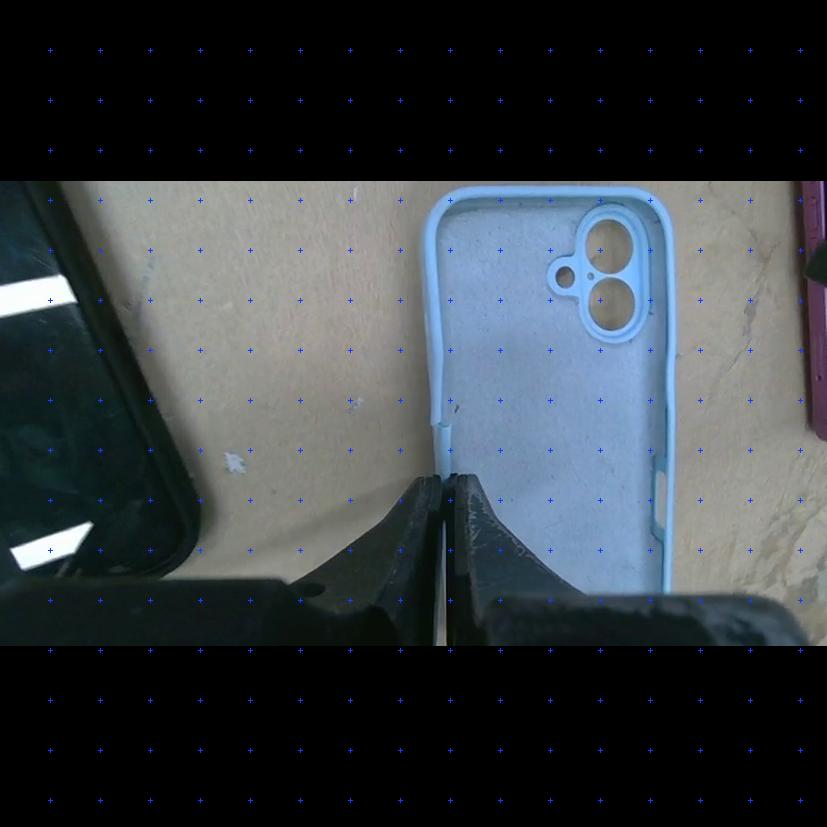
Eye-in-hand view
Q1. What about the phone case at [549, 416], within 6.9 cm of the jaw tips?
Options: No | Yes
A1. Yes

